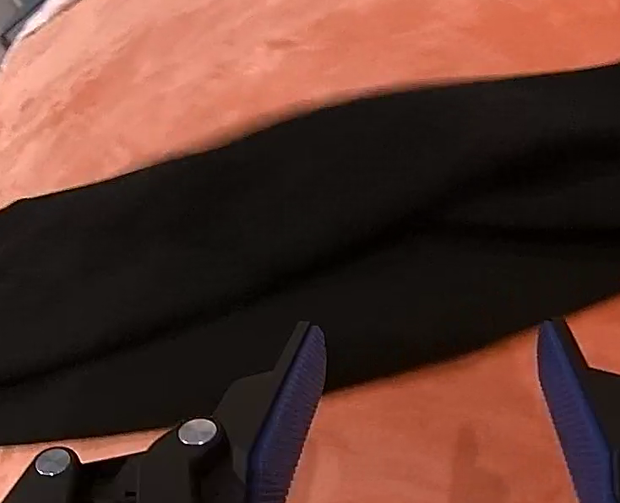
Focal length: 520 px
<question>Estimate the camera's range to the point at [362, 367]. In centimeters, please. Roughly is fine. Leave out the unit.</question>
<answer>22</answer>
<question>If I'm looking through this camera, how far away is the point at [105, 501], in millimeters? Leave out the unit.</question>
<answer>77</answer>
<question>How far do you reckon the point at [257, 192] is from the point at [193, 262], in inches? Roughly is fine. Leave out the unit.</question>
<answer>2</answer>
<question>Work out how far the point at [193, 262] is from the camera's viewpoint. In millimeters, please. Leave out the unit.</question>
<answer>295</answer>
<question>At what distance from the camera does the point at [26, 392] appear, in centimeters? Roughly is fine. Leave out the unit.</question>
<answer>32</answer>
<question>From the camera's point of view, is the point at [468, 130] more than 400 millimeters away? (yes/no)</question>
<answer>No</answer>
